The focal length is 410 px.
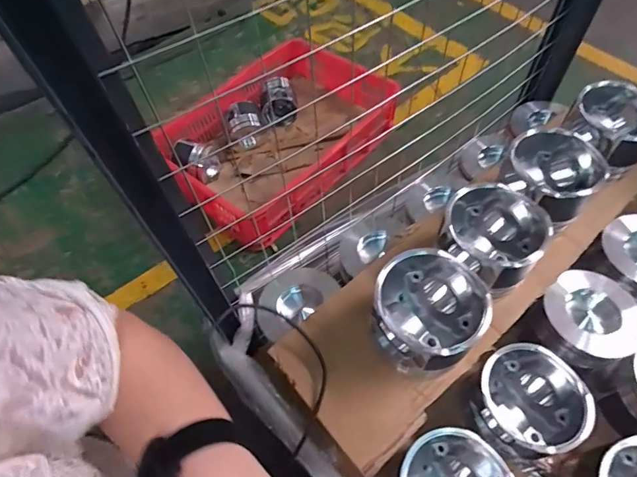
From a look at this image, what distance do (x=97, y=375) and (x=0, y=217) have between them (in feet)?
3.914

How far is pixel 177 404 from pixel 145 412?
0.078 feet

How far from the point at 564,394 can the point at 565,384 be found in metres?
0.011

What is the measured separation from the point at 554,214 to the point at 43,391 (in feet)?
1.736

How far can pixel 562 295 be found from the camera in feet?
1.722

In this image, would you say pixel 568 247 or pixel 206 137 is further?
pixel 206 137

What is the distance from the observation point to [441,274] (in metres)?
0.441

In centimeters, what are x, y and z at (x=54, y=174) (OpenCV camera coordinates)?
(-77.3, -18.8, 119.3)

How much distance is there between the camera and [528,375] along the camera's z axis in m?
0.492

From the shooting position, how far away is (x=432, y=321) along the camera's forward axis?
1.499ft

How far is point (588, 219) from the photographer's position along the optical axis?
0.566 meters

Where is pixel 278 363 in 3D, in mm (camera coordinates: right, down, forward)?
(-47, 148, 485)

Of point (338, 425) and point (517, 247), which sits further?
point (517, 247)

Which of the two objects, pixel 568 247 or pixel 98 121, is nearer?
pixel 98 121

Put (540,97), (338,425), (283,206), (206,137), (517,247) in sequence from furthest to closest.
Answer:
(206,137), (283,206), (540,97), (517,247), (338,425)

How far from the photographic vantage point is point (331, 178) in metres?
1.080

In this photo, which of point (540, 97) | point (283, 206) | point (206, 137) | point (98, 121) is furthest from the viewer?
point (206, 137)

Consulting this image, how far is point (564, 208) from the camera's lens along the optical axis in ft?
1.631

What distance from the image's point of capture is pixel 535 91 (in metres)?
0.712

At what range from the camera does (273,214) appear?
1.017 m

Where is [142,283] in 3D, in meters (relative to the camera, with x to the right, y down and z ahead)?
(-0.429, 0.109, 0.999)

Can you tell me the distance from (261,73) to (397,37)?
0.515 m

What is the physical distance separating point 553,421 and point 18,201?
136.4 cm
